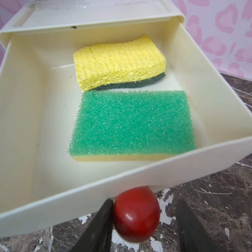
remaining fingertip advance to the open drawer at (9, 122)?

Roughly 4.4 cm

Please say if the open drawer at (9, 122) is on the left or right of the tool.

Left

